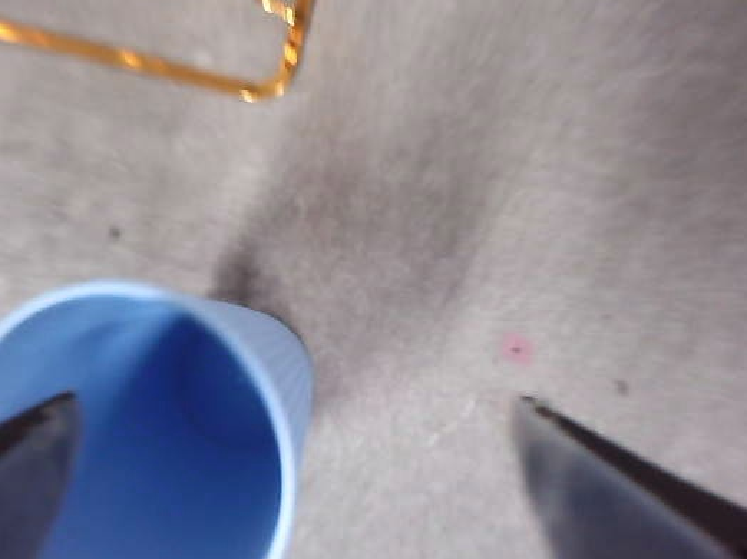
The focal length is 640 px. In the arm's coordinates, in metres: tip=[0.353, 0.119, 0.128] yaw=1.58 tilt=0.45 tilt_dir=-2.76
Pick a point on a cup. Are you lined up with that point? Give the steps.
Cup: pixel (192, 387)
Spot straight below the gripper: (354, 367)
Gap right in the image ≈ -0.061 m
Gap up in the image ≈ -0.009 m
Image right, in the arm's axes = (cos(yaw), sin(yaw)) = (cos(1.58), sin(1.58)) = (-0.009, 1.000)
Image up, in the arm's axes = (-sin(yaw), cos(yaw)) = (-1.000, -0.009)
Move = gap right × image right + gap up × image up = -0.061 × (-0.009, 1.000) + (-0.009) × (-1.000, -0.009) = (0.010, -0.061) m
New position = tip + move = (0.353, 0.119) + (0.010, -0.061) = (0.363, 0.058) m
Length of the move = √(0.010² + (-0.061)²) = 0.062 m
Lined up (within 0.02 m)? 0.062 ≥ 0.02, so no
